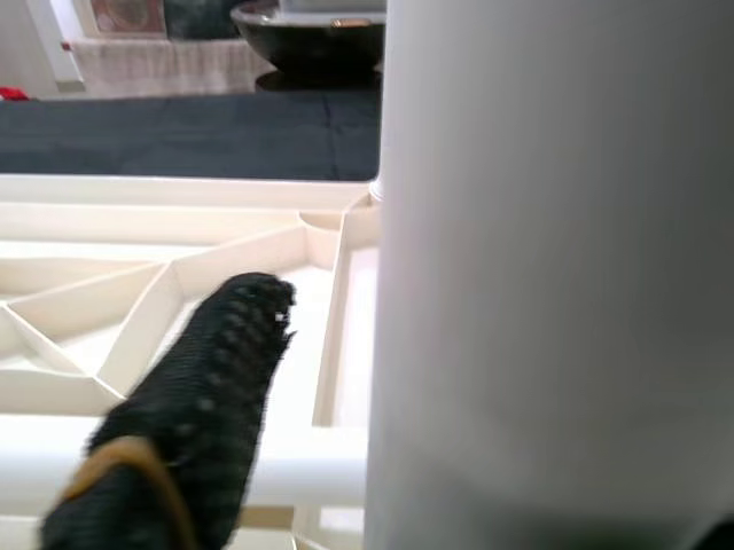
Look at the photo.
camera to point (699, 347) distance pls
Report lengths in centimetres. A rough figure will do. Answer in JSON.
=> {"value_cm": 5}
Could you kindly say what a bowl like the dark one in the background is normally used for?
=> A bowl is normally used for holding food or other items.
Estimate depth: the spot at (551, 287). Report lengths in centimetres. A rough figure will do. Answer in JSON.
=> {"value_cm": 5}
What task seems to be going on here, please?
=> Possibly handling or assembling white plastic furniture.
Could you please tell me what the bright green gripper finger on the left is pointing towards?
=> The gripper finger is black, not green.
What's the depth to point (582, 215) (centimetres)? A rough figure will do. Answer in JSON.
=> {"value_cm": 5}
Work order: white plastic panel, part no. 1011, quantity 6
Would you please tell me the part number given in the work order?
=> 1011
